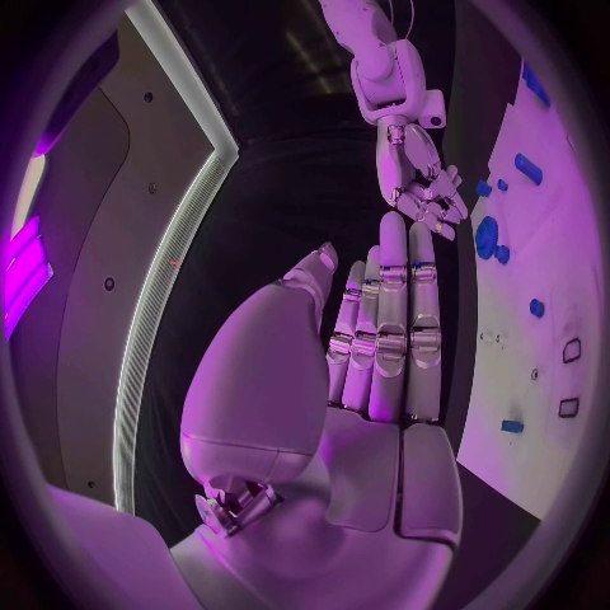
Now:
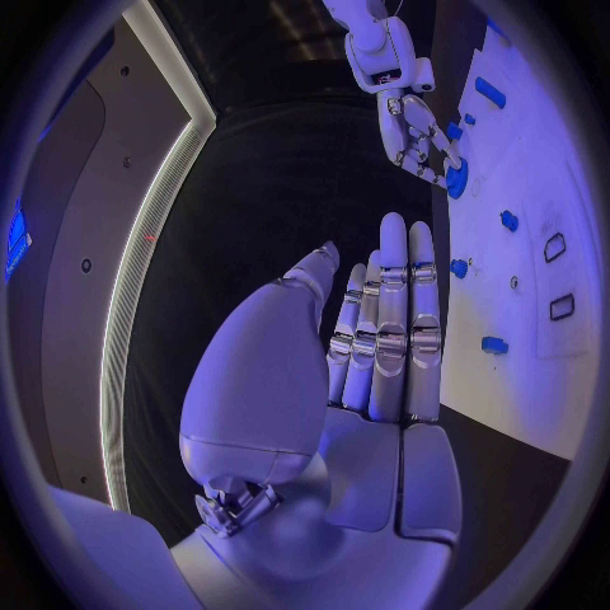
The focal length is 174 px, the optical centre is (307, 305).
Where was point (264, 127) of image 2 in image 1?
[287, 162]
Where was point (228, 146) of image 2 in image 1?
[250, 179]
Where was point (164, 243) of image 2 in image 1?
[186, 270]
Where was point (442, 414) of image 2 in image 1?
[460, 477]
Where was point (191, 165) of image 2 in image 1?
[214, 194]
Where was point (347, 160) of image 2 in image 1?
[370, 200]
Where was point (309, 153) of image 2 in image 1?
[332, 191]
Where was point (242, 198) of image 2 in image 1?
[265, 235]
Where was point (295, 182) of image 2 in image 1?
[318, 222]
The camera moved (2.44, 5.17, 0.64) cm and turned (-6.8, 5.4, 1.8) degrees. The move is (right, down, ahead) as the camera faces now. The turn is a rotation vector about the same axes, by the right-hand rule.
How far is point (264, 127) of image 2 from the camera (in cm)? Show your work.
In image 1: (287, 162)
Lens distortion: too large to triangulate
Depth ≈ 85.8 cm
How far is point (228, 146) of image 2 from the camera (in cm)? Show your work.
In image 1: (250, 179)
Lens distortion: too large to triangulate
Depth ≈ 92.7 cm
